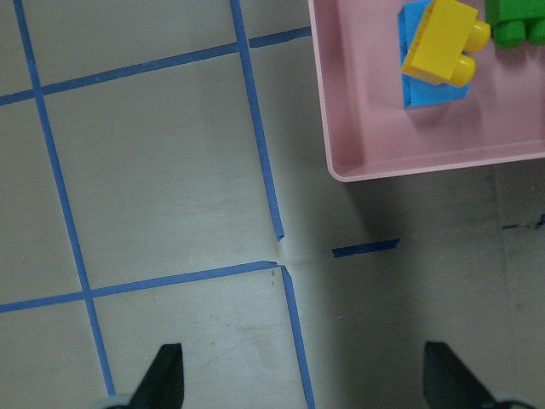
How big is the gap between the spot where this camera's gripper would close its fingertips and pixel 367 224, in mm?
294

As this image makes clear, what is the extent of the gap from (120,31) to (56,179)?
0.18 m

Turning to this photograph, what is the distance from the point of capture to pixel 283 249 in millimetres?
449

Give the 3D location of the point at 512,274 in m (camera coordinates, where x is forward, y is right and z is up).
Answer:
(0.431, 0.259, -0.078)

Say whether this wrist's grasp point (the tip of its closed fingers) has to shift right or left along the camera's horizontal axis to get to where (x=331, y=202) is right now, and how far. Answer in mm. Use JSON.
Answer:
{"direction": "right", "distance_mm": 50}

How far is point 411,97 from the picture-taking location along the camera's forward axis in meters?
0.38

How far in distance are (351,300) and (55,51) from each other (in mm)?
438

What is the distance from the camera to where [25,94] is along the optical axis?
0.45 metres

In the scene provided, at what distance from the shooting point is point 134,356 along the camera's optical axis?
0.48m

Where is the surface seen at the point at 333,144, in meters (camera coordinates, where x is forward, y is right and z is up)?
(0.419, 0.061, 0.063)

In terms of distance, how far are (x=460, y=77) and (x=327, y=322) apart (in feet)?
0.95

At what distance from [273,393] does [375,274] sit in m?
0.19

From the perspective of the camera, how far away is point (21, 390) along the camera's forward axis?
49.8 cm

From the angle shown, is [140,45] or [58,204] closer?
[140,45]

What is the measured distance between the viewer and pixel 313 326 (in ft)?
1.50

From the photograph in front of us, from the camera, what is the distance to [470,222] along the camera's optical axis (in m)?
0.43

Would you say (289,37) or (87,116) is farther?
(87,116)

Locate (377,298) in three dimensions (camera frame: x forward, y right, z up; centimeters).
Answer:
(44.6, 11.5, -10.8)

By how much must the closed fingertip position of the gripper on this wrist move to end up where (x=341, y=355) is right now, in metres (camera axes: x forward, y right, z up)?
(0.297, 0.064, -0.118)

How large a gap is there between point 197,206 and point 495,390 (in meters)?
0.40

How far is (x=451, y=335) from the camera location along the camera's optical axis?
44.4 cm

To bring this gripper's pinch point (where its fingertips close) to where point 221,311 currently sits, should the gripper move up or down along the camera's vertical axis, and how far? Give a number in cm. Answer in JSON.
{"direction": "down", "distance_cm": 6.8}

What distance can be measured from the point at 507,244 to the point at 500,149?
10.4 cm

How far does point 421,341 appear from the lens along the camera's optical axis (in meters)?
0.45

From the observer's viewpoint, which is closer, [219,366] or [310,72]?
[310,72]
